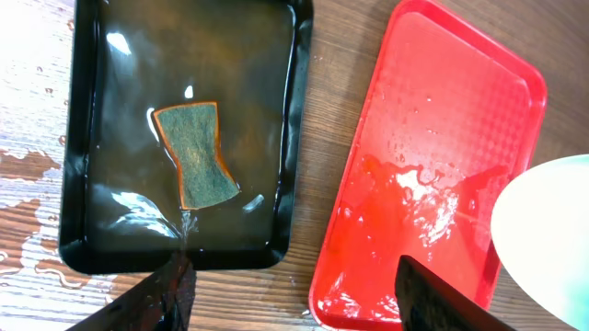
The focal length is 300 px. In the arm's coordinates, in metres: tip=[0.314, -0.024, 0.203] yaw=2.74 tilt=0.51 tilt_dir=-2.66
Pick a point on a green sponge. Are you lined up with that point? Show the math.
Green sponge: pixel (187, 122)
Where the gripper would land: (223, 189)
Gap right in the picture ≈ -0.030 m
Gap up in the picture ≈ 0.059 m
Picture right, in the arm's axes = (cos(yaw), sin(yaw)) = (cos(2.74), sin(2.74)) = (-0.920, 0.391)
Picture up, in the arm's axes = (-sin(yaw), cos(yaw)) = (-0.391, -0.920)
Move = gap right * picture right + gap up * picture up = -0.030 * (-0.920, 0.391) + 0.059 * (-0.391, -0.920) = (0.005, -0.066) m
Target = tip + move = (0.314, -0.024) + (0.005, -0.066) = (0.319, -0.090) m
Length of the move = sqrt(0.005^2 + (-0.066)^2) = 0.066 m
Lined up (within 0.02 m)? 0.066 >= 0.02, so no
